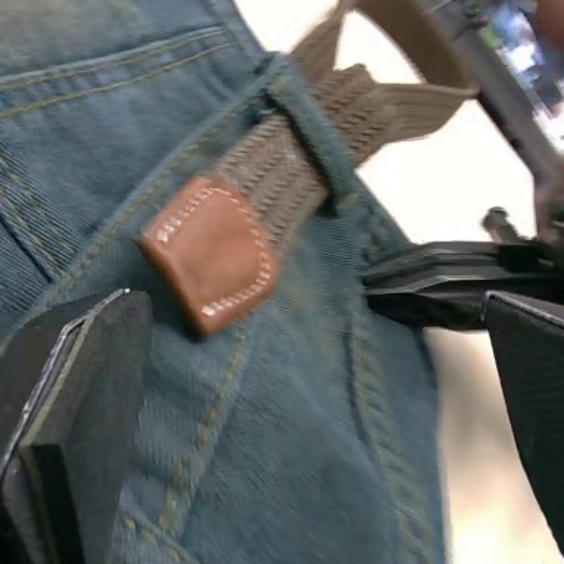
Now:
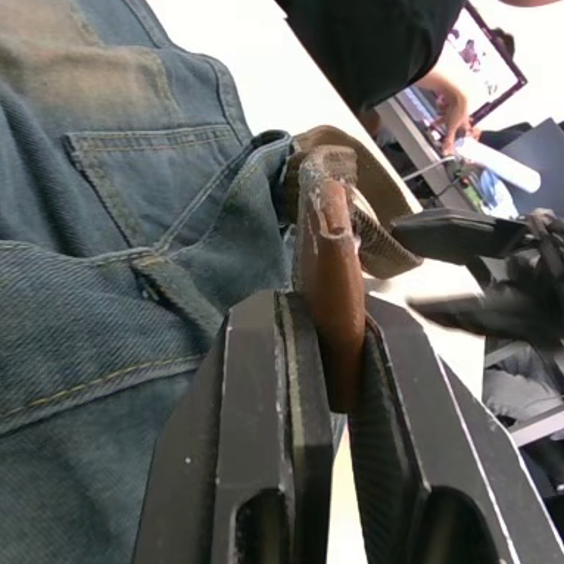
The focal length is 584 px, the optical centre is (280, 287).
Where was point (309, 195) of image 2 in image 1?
moved
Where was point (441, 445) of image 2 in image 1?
on the gripper
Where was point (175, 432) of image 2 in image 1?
on the gripper
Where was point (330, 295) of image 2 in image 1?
moved
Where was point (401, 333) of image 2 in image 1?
on the gripper
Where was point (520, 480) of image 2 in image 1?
on the gripper
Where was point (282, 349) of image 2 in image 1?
moved
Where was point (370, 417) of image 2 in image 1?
on the gripper
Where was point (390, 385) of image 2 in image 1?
on the gripper
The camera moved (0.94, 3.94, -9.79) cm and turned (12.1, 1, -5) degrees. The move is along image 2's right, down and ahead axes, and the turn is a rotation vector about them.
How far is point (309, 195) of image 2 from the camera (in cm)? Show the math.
In image 1: it moved, so can't triangulate
Estimated depth ≈ 9.0 cm
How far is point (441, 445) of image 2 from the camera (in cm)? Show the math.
In image 1: it moves with the camera, so can't triangulate
Estimated depth ≈ 6.2 cm
